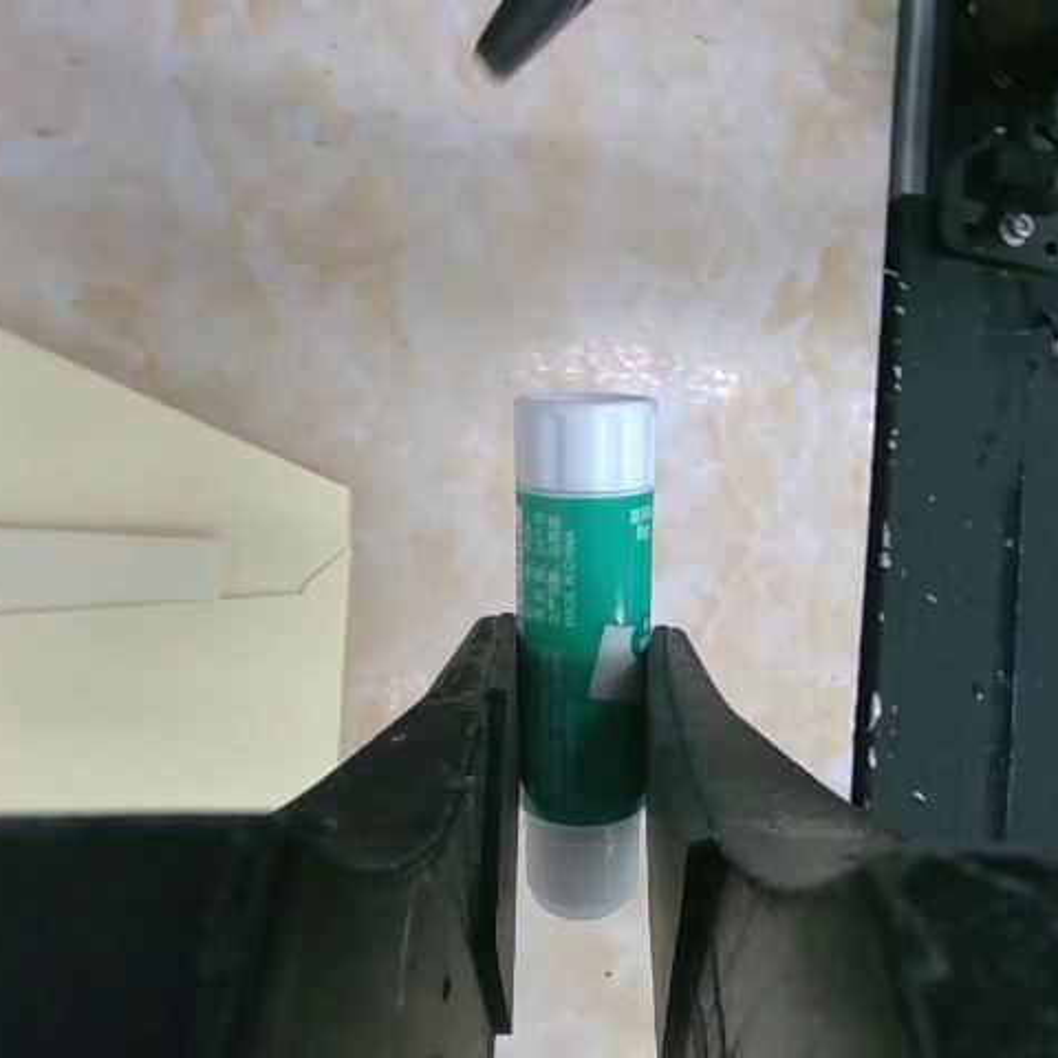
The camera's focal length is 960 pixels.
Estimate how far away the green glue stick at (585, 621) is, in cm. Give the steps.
Actual size ≈ 7.5 cm
Endpoints: (585, 393), (585, 918)
Size in pixels = 918 - 393 = 525 px
Distance from the camera = focal length · actual size / size in pixels = 960 · 7.5 / 525 = 13.7 cm
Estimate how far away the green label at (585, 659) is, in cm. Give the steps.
Actual size ≈ 4.5 cm
Endpoints: (585, 499), (585, 823)
Size in pixels = 823 - 499 = 324 px
Distance from the camera = focal length · actual size / size in pixels = 960 · 4.5 / 324 = 13.3 cm
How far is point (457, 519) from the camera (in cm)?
32.4
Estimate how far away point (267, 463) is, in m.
0.304
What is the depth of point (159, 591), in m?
0.293
